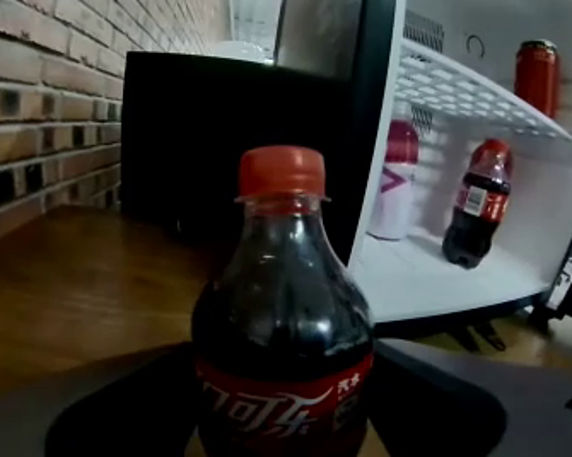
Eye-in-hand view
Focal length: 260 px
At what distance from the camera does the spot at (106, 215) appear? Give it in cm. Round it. 40
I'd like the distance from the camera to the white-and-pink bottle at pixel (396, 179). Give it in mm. 310
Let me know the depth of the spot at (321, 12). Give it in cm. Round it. 17
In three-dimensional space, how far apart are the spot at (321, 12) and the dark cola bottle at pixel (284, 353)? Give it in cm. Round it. 24
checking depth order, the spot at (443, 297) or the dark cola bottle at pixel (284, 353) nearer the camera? dark cola bottle at pixel (284, 353)
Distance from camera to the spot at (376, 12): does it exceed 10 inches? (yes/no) no
